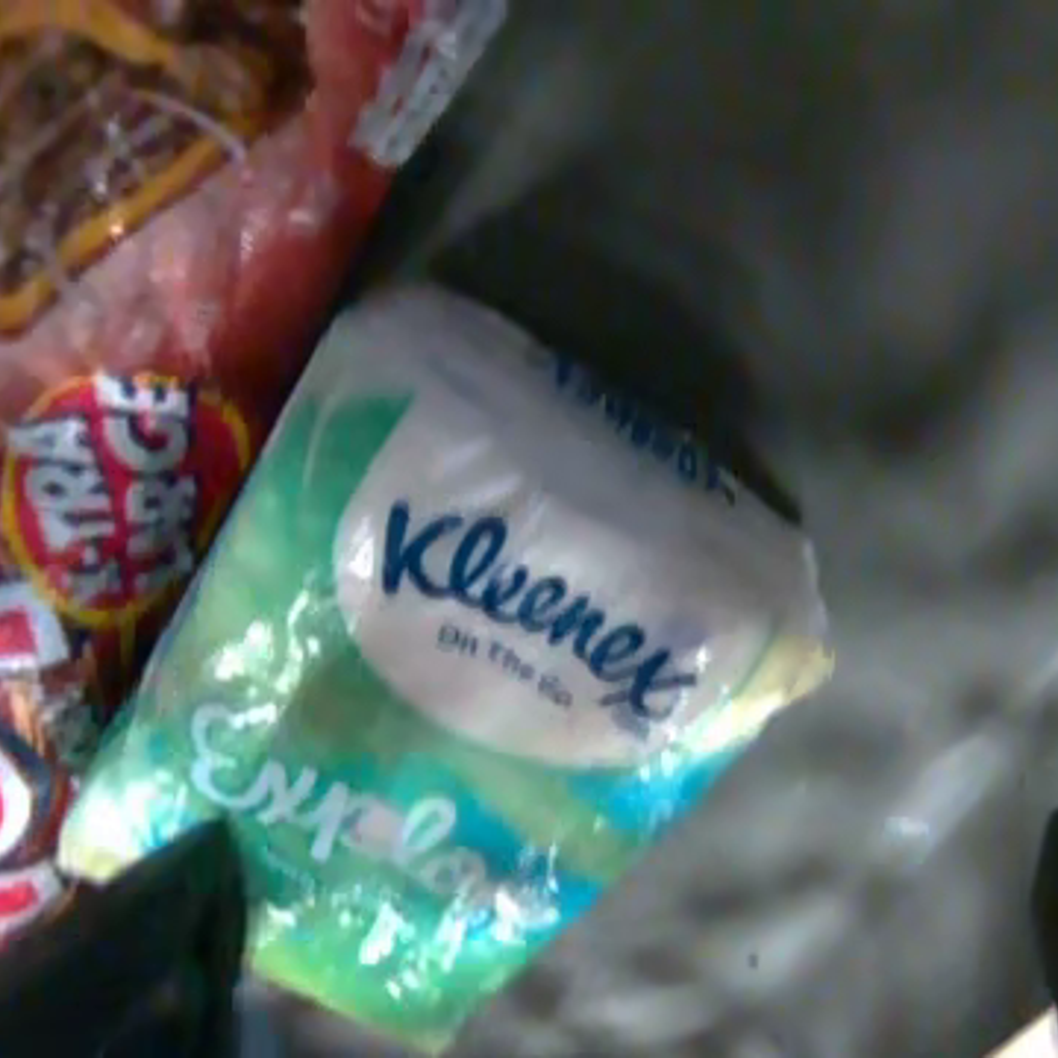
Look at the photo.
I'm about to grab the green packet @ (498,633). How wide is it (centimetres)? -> approximately 5.0cm
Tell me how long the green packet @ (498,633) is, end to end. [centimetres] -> approximately 7.2cm
